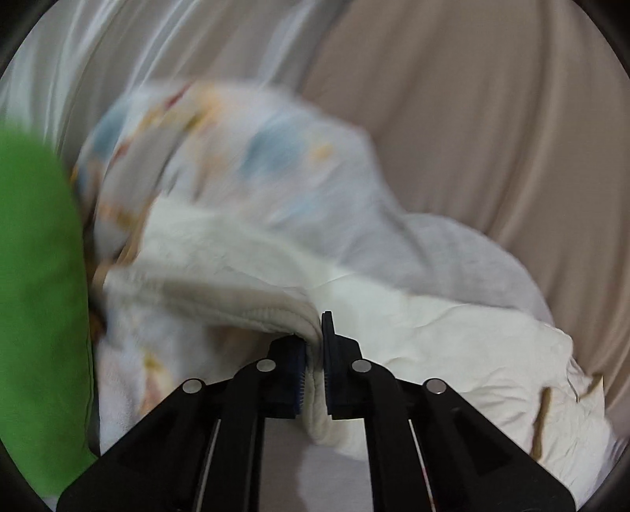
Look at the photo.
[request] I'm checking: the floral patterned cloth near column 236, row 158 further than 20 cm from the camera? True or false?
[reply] True
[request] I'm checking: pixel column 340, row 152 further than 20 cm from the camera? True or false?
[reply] True
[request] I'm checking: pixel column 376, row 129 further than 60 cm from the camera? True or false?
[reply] False
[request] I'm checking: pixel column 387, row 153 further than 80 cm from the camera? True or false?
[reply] False
